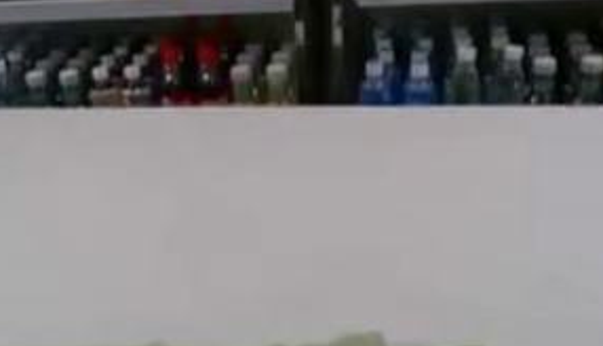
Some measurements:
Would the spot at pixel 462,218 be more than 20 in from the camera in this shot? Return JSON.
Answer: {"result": false}
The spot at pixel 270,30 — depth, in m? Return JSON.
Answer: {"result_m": 1.513}
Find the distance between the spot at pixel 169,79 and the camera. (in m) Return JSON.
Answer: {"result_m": 1.374}
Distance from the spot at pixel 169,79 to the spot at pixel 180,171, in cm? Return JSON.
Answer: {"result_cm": 89.5}
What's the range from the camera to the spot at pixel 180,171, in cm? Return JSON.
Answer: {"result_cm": 51.4}
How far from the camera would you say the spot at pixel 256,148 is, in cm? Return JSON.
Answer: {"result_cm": 54.1}
